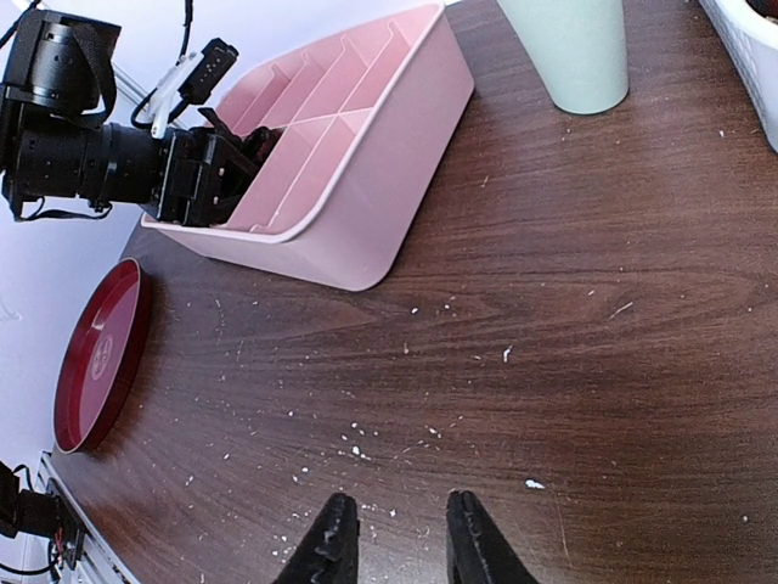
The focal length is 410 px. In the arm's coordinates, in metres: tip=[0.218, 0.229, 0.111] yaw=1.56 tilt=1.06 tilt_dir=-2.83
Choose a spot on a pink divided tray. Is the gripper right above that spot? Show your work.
Pink divided tray: pixel (338, 207)
Spot straight below the gripper: (514, 509)
Offset right in the picture: about -0.053 m
Offset up in the picture: about 0.151 m
Picture right, in the arm's axes = (cos(yaw), sin(yaw)) = (cos(1.56), sin(1.56)) = (0.011, 1.000)
Picture up, in the arm's axes = (-sin(yaw), cos(yaw)) = (-1.000, 0.011)
Move = offset right * picture right + offset up * picture up = -0.053 * (0.011, 1.000) + 0.151 * (-1.000, 0.011) = (-0.152, -0.051) m
New position = tip + move = (0.218, 0.229) + (-0.152, -0.051) = (0.066, 0.178) m
Length of the move = sqrt((-0.152)^2 + (-0.051)^2) = 0.160 m
Lined up (within 0.02 m)? 0.160 >= 0.02, so no
